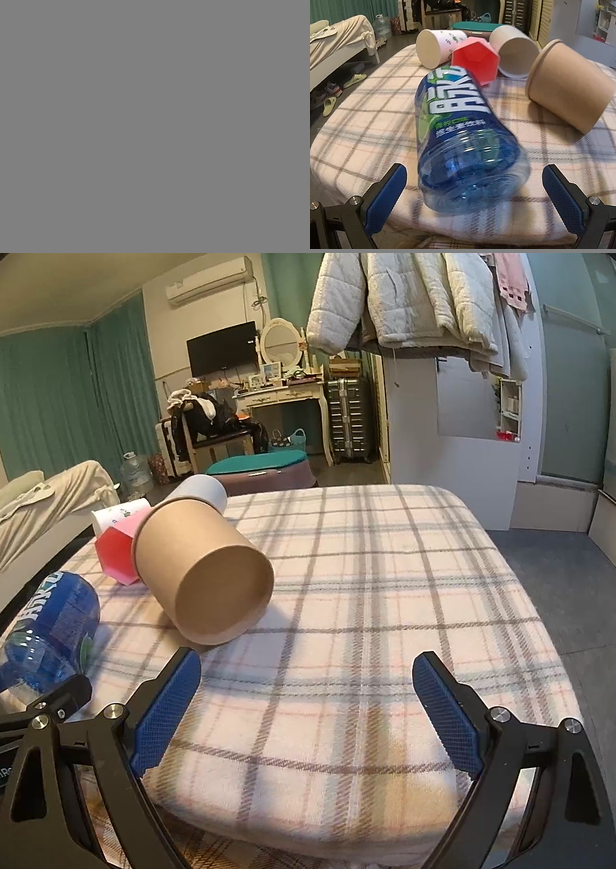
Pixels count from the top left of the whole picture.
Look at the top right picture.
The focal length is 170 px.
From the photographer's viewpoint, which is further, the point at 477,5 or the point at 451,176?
the point at 477,5

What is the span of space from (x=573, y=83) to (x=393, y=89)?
0.794 feet

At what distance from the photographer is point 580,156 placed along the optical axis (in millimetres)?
139

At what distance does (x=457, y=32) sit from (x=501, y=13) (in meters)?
2.059

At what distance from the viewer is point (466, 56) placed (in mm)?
202

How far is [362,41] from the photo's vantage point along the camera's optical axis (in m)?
1.236

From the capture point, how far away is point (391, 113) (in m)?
0.202

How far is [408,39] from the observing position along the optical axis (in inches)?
84.04

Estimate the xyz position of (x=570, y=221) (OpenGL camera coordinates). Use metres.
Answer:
(0.054, -0.051, -0.062)

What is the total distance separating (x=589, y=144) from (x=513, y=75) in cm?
15.9

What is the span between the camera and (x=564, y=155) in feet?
0.470

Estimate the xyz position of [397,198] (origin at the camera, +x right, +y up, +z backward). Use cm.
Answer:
(-4.2, -4.7, -9.3)

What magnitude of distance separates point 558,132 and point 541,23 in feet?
6.037

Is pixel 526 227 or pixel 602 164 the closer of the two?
pixel 526 227

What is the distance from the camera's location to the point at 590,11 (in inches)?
68.48

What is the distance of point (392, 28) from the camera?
7.716 feet

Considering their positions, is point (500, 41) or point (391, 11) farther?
point (391, 11)

